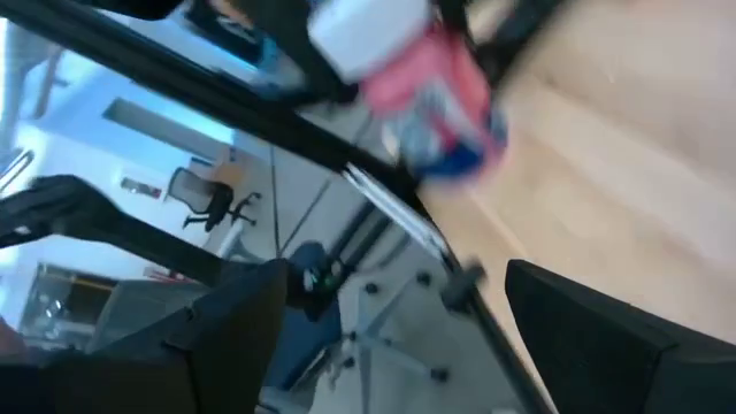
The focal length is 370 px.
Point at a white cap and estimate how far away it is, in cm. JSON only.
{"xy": [363, 30], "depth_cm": 10.7}
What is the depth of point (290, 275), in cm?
60.2
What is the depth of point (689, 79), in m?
0.287
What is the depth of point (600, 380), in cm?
7.0
